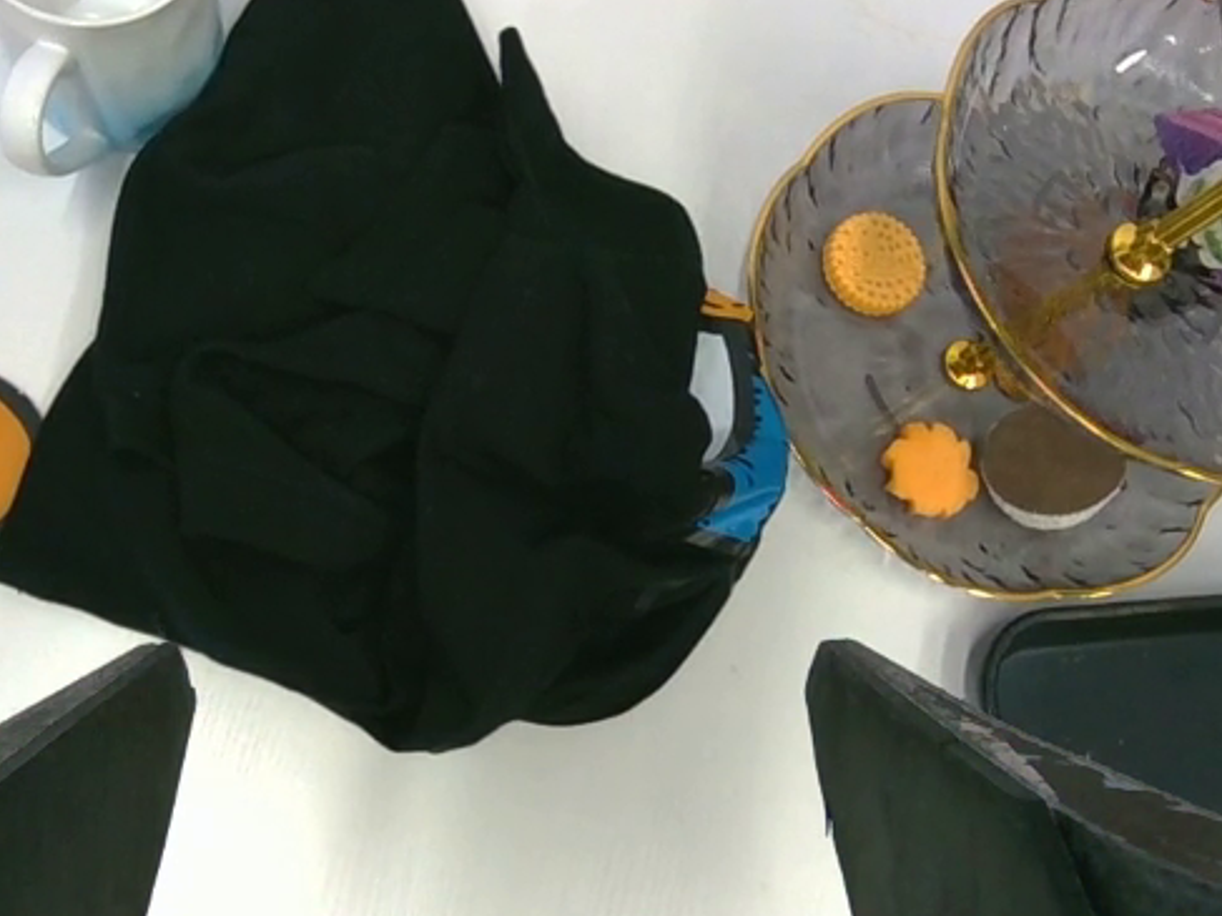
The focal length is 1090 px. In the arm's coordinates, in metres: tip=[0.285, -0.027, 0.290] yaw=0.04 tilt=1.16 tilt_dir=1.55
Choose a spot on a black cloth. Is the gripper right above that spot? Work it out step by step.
Black cloth: pixel (365, 488)
Where the gripper would land: (392, 778)
Gap right in the picture: about -0.015 m
Gap up in the picture: about 0.101 m
Picture right, in the arm's axes = (cos(yaw), sin(yaw)) = (cos(0.04), sin(0.04)) = (0.999, 0.040)
Picture up, in the arm's axes = (-sin(yaw), cos(yaw)) = (-0.040, 0.999)
Move = gap right * picture right + gap up * picture up = -0.015 * (0.999, 0.040) + 0.101 * (-0.040, 0.999) = (-0.019, 0.100) m
New position = tip + move = (0.285, -0.027) + (-0.019, 0.100) = (0.266, 0.073) m
Length of the move = sqrt((-0.019)^2 + 0.100^2) = 0.102 m
Lined up (within 0.02 m)? 0.102 >= 0.02, so no
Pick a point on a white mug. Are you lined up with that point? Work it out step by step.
White mug: pixel (121, 36)
Where the gripper would land: (392, 778)
Gap right in the picture: about -0.109 m
Gap up in the picture: about 0.254 m
Picture right, in the arm's axes = (cos(yaw), sin(yaw)) = (cos(0.04), sin(0.04)) = (0.999, 0.040)
Picture up, in the arm's axes = (-sin(yaw), cos(yaw)) = (-0.040, 0.999)
Move = gap right * picture right + gap up * picture up = -0.109 * (0.999, 0.040) + 0.254 * (-0.040, 0.999) = (-0.119, 0.249) m
New position = tip + move = (0.285, -0.027) + (-0.119, 0.249) = (0.166, 0.222) m
Length of the move = sqrt((-0.119)^2 + 0.249^2) = 0.276 m
Lined up (within 0.02 m)? 0.276 >= 0.02, so no
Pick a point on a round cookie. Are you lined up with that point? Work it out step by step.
Round cookie: pixel (874, 269)
Where the gripper would land: (392, 778)
Gap right in the picture: about 0.210 m
Gap up in the picture: about 0.226 m
Picture right, in the arm's axes = (cos(yaw), sin(yaw)) = (cos(0.04), sin(0.04)) = (0.999, 0.040)
Picture up, in the arm's axes = (-sin(yaw), cos(yaw)) = (-0.040, 0.999)
Move = gap right * picture right + gap up * picture up = 0.210 * (0.999, 0.040) + 0.226 * (-0.040, 0.999) = (0.201, 0.234) m
New position = tip + move = (0.285, -0.027) + (0.201, 0.234) = (0.486, 0.207) m
Length of the move = sqrt(0.201^2 + 0.234^2) = 0.308 m
Lined up (within 0.02 m)? 0.308 >= 0.02, so no
